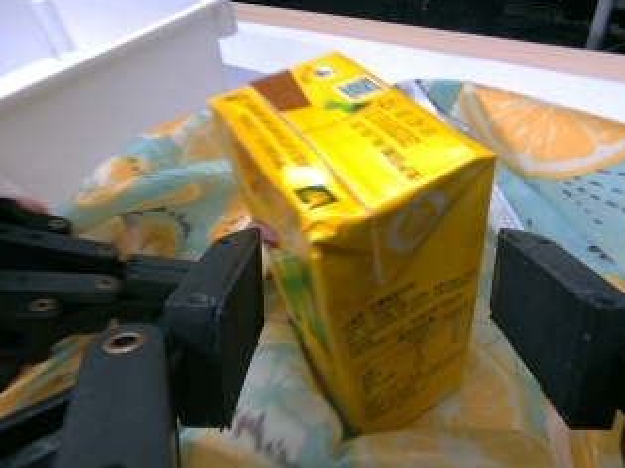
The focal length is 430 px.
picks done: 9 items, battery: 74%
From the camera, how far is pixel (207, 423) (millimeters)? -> 72 mm
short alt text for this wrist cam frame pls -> Open black gripper around a yellow carton
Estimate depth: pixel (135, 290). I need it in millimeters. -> 159 mm
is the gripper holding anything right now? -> No, its jaws are open on either side of a yellow carton without clearly gripping it.
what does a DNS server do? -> Translates domain names to IP addresses
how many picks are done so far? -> 9 items
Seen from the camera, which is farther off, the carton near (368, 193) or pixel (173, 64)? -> pixel (173, 64)
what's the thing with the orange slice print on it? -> A patterned cloth
